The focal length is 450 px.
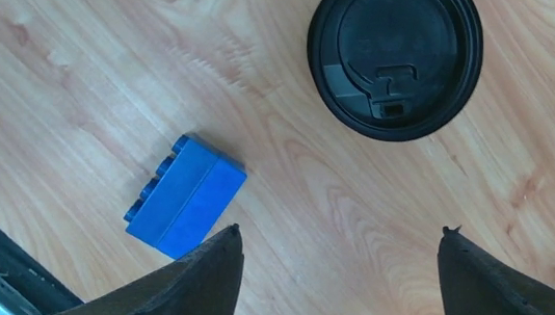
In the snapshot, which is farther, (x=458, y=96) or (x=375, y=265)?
(x=375, y=265)

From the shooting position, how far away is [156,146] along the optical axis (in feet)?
0.942

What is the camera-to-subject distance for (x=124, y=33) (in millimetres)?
276

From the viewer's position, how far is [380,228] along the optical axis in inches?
12.21

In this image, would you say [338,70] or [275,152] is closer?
[338,70]

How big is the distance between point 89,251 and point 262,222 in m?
0.107

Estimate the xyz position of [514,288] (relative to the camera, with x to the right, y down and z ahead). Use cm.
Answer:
(5.0, 2.8, 8.8)

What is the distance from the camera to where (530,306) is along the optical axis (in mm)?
78

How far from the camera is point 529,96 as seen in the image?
306 mm

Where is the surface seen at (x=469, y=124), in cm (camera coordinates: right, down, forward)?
(13.6, -2.4, 30.5)

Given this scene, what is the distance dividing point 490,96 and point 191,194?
0.212 metres

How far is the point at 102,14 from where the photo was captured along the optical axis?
0.273 m

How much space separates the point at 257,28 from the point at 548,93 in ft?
0.699

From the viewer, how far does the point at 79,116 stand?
281 mm

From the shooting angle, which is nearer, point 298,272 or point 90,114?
point 90,114

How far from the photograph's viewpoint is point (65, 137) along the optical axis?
11.09 inches

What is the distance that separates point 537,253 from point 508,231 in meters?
0.036

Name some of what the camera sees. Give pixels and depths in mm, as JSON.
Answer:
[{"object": "lid", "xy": [396, 47], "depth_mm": 240}]
